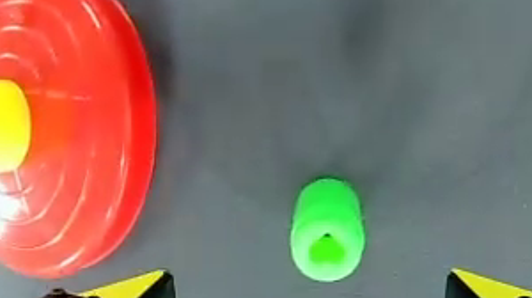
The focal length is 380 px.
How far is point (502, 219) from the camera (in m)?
0.174
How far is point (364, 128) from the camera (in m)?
0.170
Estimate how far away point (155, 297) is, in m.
0.101
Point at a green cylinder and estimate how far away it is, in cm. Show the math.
Location: (327, 238)
Opposite edges: (291, 229), (362, 229)
Span in pixels = 362 - 291 = 71 px
Physical span ≈ 2.3 cm
Depth = focal length × physical span / span in pixels = 380 × 2.3 / 71 = 12.3 cm
